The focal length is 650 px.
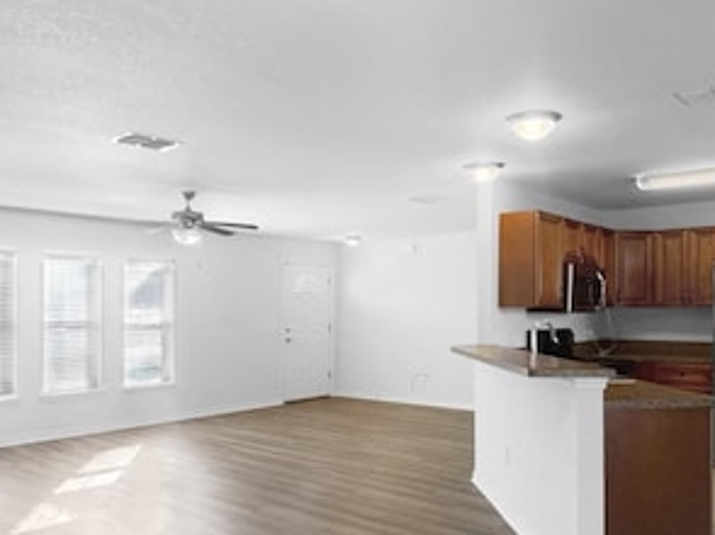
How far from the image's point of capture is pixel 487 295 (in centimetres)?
551

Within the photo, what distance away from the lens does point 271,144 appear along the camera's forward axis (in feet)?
14.5

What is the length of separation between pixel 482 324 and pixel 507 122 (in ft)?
7.29

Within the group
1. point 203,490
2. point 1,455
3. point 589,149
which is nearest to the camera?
point 589,149

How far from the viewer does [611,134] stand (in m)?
4.03

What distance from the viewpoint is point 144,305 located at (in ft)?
28.1

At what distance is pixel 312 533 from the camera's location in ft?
14.0

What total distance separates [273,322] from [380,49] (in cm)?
755

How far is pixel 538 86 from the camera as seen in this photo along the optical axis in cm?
315

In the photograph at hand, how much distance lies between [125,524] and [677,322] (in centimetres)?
575

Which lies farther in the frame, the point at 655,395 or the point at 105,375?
the point at 105,375

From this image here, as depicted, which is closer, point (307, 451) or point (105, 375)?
point (307, 451)

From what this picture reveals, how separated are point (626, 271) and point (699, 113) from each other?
3.54m

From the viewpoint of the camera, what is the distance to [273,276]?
32.7ft

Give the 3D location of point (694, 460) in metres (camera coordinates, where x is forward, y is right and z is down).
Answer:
(3.45, 1.84, 1.05)

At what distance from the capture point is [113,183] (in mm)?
5882

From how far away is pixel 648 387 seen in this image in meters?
3.80

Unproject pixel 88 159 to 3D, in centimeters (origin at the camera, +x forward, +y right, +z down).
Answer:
(488, -196, -80)

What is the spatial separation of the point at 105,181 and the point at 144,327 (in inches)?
125

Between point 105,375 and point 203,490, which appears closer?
point 203,490

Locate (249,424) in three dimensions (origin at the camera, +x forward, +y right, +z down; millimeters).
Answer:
(8354, -1350, 1995)

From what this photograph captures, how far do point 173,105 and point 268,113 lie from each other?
0.51m

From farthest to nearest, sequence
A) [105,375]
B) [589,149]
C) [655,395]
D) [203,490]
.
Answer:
[105,375] → [203,490] → [589,149] → [655,395]
